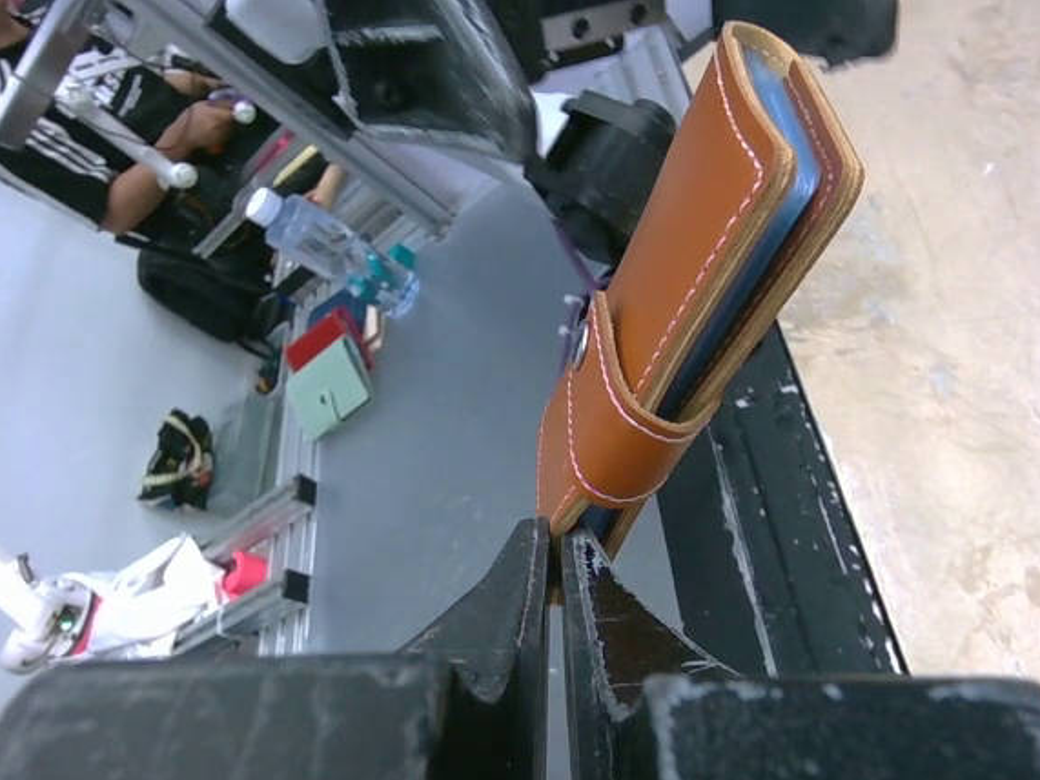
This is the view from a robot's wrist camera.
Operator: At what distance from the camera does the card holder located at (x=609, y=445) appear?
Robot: The card holder located at (x=609, y=445) sits about 4.7 inches away.
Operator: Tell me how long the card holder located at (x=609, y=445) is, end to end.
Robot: Probably 3.1 inches.
